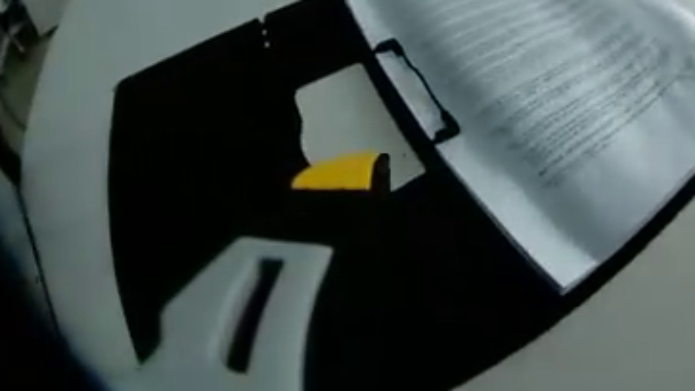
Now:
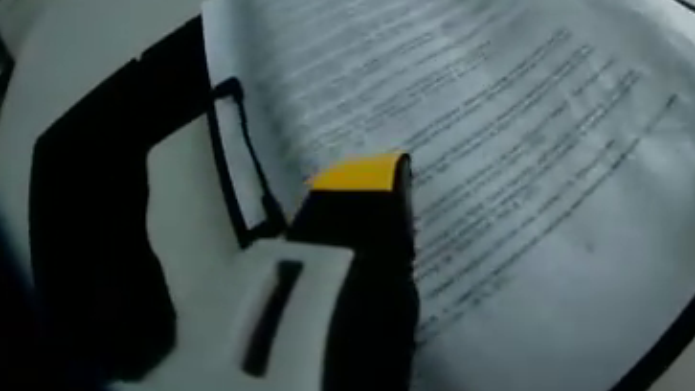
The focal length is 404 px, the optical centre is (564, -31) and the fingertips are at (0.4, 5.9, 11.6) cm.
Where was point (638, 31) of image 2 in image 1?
[673, 27]
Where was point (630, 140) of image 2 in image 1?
[668, 81]
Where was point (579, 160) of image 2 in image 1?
[641, 90]
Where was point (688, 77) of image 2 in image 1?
out of view
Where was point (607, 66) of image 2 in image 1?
[653, 41]
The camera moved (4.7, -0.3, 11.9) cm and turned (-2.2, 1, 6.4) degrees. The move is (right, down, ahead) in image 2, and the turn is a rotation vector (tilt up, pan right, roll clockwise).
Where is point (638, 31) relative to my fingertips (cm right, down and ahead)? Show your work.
Match in image 1: (673, 27)
Lens distortion: too large to triangulate
Depth: about 17.0 cm
Right of the camera = (x - centre x) * depth / focal length = (638 - 564) * 17.0 / 404 = 3.1 cm
Down from the camera = (y - centre y) * depth / focal length = (31 - (-31)) * 17.0 / 404 = 2.6 cm
Offset = (right, down, depth) - fingertips = (3.1, 2.6, 17.0) - (0.4, 5.9, 11.6) = (2.7, -3.3, 5.4) cm
If I closed now, would that point be between the fingertips? no
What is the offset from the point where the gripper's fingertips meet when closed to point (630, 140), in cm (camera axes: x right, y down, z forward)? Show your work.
Match in image 1: (668, 81)
Lens distortion: small
Corrected for the turn = (668, 81) rotated by (2.2, -1, -6.4) degrees = (670, 52)
Disparity in y = 52 - 140 = -88 px
Pixels from centre = 52 - (-31) = 83 px
Depth = (focal length * move down - pixels from centre * move ahead) / disparity = (404 * (-0.3) - 83 * 11.9) / (-88) = (-121.2 - 987.7) / (-88) = -1108.9 / (-88) = 12.6 cm
Right of the camera: about 2.2 cm
Down from the camera: about 5.8 cm
Offset = (right, down, depth) - fingertips = (2.2, 5.8, 12.6) - (0.4, 5.9, 11.6) = (1.8, -0.1, 1.0) cm
If I closed now, would that point be between the fingertips? maybe
